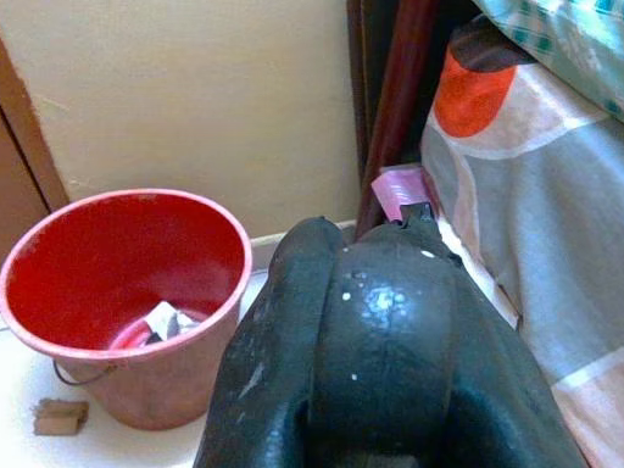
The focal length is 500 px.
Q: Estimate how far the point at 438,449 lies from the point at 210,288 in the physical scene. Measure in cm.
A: Around 75.5 cm
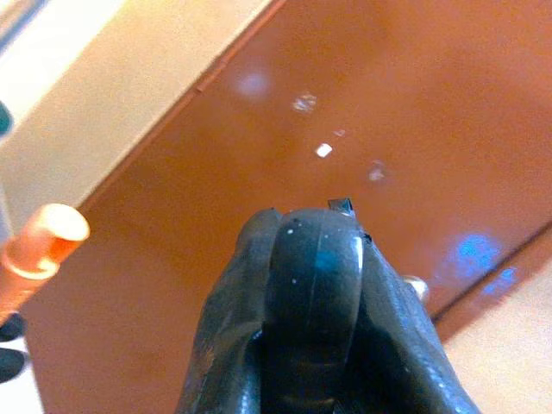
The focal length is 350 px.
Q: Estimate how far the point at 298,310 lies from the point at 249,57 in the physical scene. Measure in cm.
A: Around 92.3 cm
